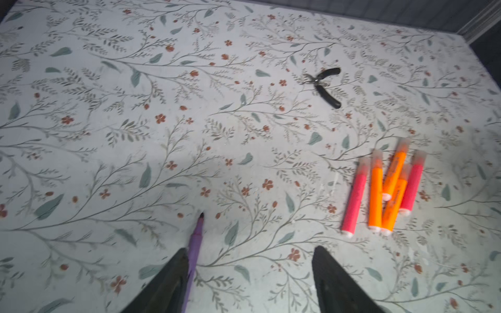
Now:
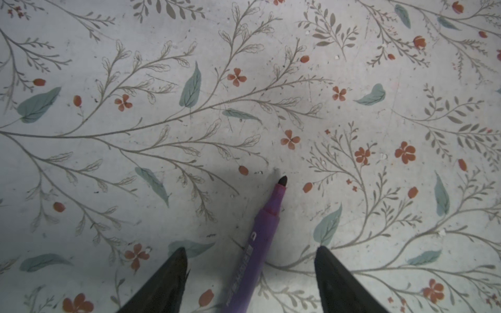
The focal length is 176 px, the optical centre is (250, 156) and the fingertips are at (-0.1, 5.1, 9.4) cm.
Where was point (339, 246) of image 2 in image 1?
[240, 244]
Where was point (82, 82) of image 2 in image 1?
[77, 187]
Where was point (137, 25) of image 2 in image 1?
[110, 149]
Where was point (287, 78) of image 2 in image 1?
[199, 160]
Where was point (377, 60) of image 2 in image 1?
[246, 141]
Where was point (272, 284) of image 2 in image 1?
[204, 277]
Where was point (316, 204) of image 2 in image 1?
[223, 223]
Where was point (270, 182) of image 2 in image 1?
[196, 218]
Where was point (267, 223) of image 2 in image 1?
[195, 240]
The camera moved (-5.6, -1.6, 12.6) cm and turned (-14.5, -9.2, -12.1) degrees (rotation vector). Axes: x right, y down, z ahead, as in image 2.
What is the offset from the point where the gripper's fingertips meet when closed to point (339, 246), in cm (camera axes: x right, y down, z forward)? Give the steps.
In image 1: (240, 244)
Lens distortion: small
Without the rotation = (240, 244) rotated by (14.5, 9.2, 12.1) degrees = (256, 193)
Disparity in x = 256 − 339 = -83 px
Pixels from centre = 256 − 250 = 6 px
Depth = (focal length × move right − pixels from centre × move ahead) ÷ disparity = (176 × (-5.6) − 6 × 12.6) ÷ (-83) = (-985.6 − 75.6) ÷ (-83) = -1061.2 ÷ (-83) = 12.8 cm
Right of the camera ≈ 6.5 cm
Down from the camera ≈ 6.1 cm
Offset = (right, down, depth) − fingertips = (6.5, 6.1, 12.8) − (-0.1, 5.1, 9.4) = (6.6, 1.0, 3.4) cm
If I closed now, would that point be between the fingertips? no
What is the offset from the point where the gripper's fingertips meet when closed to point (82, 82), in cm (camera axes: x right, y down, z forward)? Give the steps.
In image 1: (77, 187)
Lens distortion: small
Without the rotation = (77, 187) rotated by (14.5, 9.2, 12.1) degrees = (126, 111)
Disparity in x = 126 − 82 = 44 px
Pixels from centre = 126 − 250 = -124 px
Depth = (focal length × move right − pixels from centre × move ahead) ÷ disparity = (176 × (-5.6) − (-124) × 12.6) ÷ 44 = (-985.6 − (-1562.4)) ÷ 44 = 576.8 ÷ 44 = 13.1 cm
Right of the camera ≈ -12.6 cm
Down from the camera ≈ -5.1 cm
Offset = (right, down, depth) − fingertips = (-12.6, -5.1, 13.1) − (-0.1, 5.1, 9.4) = (-12.5, -10.2, 3.7) cm
If I closed now, would that point be between the fingertips? no
